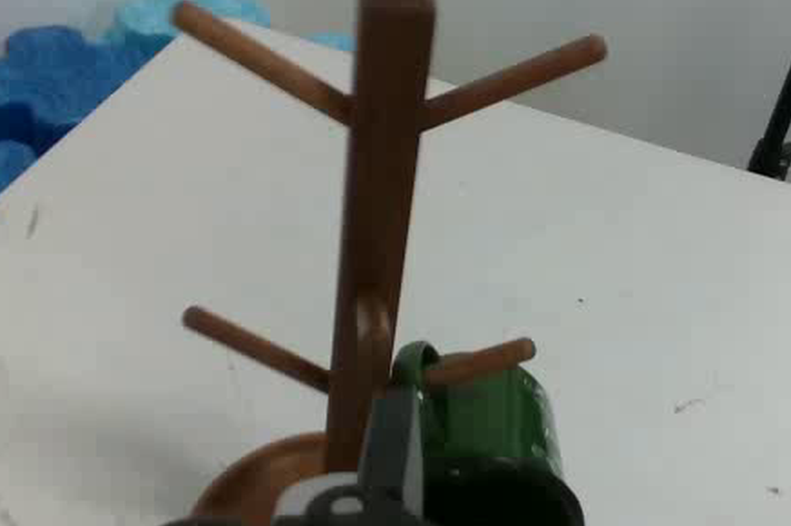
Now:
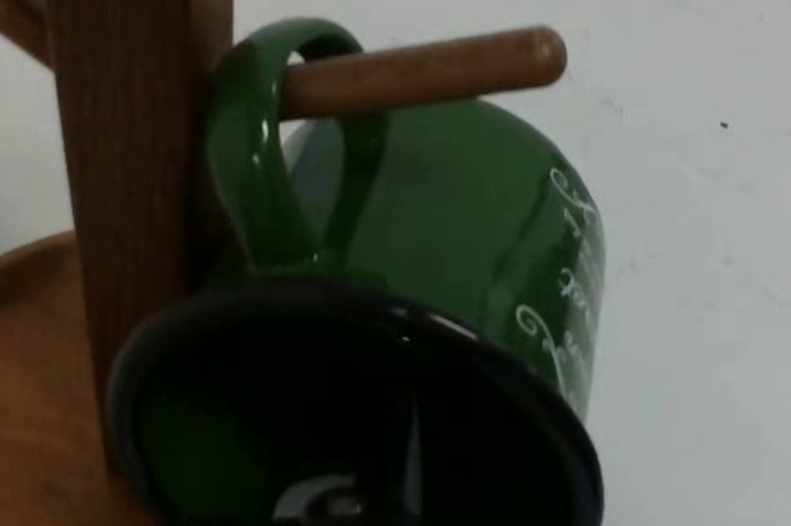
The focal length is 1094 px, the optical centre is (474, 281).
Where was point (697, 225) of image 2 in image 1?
[580, 367]
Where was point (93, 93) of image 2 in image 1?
[347, 397]
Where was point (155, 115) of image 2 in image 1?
[371, 400]
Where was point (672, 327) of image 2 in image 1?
[581, 431]
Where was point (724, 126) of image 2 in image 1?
[580, 300]
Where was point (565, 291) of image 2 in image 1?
[545, 434]
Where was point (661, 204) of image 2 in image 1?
[556, 358]
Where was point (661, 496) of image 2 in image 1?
out of view
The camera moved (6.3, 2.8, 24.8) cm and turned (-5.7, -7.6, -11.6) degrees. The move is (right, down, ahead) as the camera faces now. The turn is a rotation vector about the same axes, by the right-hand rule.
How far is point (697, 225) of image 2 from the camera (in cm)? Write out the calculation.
In image 1: (580, 367)
Lens distortion: small
With the camera's turn undone = (580, 367) rotated by (5.7, 7.6, 11.6) degrees = (719, 294)
Parallax in y = 294 − 225 = 69 px
Pixels from centre = 294 − 281 = 13 px
Depth = (focal length × move down − pixels from centre × move ahead) / parallax = (1094 × 2.8 − 13 × 24.8) / 69 = (3063.2 − 322.4) / 69 = 2740.8 / 69 = 39.7 cm
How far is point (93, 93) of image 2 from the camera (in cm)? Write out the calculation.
In image 1: (347, 397)
Lens distortion: small
With the camera's turn undone = (347, 397) rotated by (5.7, 7.6, 11.6) degrees = (483, 275)
Parallax in x = 483 − 93 = 390 px
Pixels from centre = 483 − 474 = 9 px
Depth = (focal length × move right − pixels from centre × move ahead) / parallax = (1094 × 6.3 − 9 × 24.8) / 390 = (6892.2 − 223.2) / 390 = 6669 / 390 = 17.1 cm
